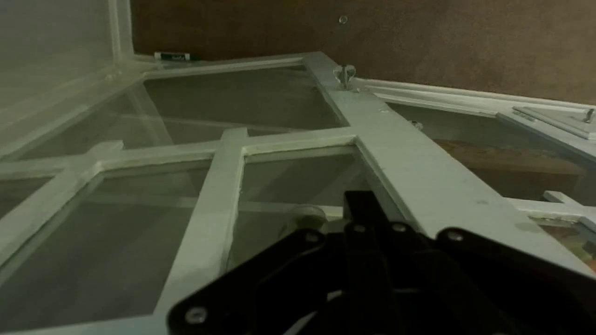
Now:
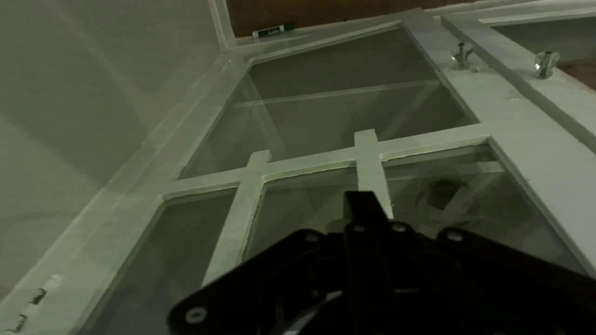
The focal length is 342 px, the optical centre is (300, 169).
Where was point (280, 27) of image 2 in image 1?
[186, 55]
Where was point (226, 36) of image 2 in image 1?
[123, 48]
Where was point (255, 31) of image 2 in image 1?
[158, 52]
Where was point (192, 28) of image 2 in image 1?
[78, 25]
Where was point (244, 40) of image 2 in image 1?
[143, 57]
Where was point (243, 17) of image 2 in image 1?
[148, 36]
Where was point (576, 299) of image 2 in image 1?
on the gripper
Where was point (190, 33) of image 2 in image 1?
[75, 29]
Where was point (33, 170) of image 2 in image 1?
out of view
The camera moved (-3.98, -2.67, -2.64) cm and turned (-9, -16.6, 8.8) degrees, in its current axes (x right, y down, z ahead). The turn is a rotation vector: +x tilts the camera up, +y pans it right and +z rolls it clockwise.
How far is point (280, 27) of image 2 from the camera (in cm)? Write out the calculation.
Same point in image 1: (186, 55)
Lens distortion: small
With the camera's turn undone = (186, 55) rotated by (9, 16.6, -8.8) degrees = (265, 12)
Shift in x = 265 - 280 = -15 px
Pixels from centre = 265 - 300 = -35 px
Depth = (focal length × move right - pixels from centre × move ahead) / shift = (342 × (-3.98) - (-35) × (-2.64)) / (-15) = (-1361.16 - 92.4) / (-15) = -1453.56 / (-15) = 96.9 cm
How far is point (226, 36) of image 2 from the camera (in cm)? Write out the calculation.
Same point in image 1: (123, 48)
Lens distortion: small
With the camera's turn undone = (123, 48) rotated by (9, 16.6, -8.8) degrees = (209, 21)
Shift in x = 209 - 226 = -17 px
Pixels from centre = 209 - 300 = -91 px
Depth = (focal length × move right - pixels from centre × move ahead) / shift = (342 × (-3.98) - (-91) × (-2.64)) / (-17) = (-1361.16 - 240.24) / (-17) = -1601.4 / (-17) = 94.2 cm
